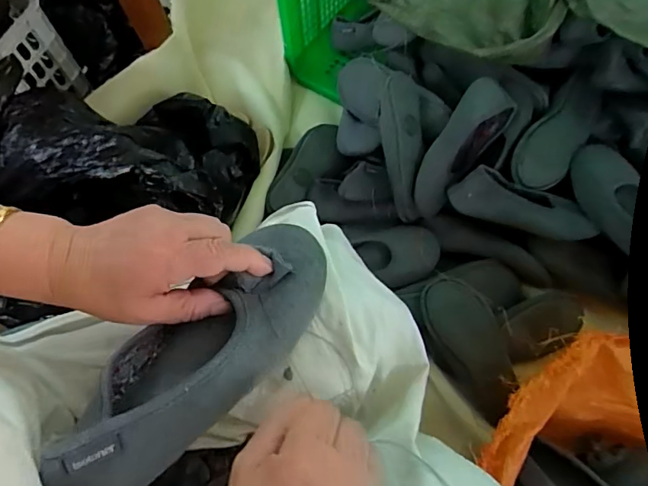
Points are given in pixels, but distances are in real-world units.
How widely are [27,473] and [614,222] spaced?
2.609ft

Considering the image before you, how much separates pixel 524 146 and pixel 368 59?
308mm

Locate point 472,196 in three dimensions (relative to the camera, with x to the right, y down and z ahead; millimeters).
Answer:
(232, -72, 761)

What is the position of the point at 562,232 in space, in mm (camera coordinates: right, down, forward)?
(373, -16, 760)

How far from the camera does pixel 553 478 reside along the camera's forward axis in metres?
0.582

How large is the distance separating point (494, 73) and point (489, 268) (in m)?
0.328

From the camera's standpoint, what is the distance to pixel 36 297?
32.4cm

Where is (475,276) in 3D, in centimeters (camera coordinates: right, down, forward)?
(25.2, 5.6, 81.0)

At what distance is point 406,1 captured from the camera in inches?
34.99

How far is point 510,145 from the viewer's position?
2.620ft

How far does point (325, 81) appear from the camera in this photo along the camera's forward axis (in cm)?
103.5

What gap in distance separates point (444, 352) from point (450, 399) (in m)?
0.080

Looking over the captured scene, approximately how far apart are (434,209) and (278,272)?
51.0 centimetres

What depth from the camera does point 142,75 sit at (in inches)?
31.94

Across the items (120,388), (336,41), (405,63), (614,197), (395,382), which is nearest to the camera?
(120,388)

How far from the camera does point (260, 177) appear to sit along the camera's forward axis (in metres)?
0.857

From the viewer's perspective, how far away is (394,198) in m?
0.823

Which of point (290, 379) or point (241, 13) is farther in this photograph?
point (241, 13)

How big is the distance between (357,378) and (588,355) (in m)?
0.325

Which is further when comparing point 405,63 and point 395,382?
point 405,63

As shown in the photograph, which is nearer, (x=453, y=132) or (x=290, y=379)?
(x=290, y=379)

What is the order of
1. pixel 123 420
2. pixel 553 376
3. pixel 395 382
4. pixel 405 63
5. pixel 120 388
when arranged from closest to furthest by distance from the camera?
pixel 123 420 < pixel 120 388 < pixel 395 382 < pixel 553 376 < pixel 405 63

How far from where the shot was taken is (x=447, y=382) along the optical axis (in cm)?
79.1
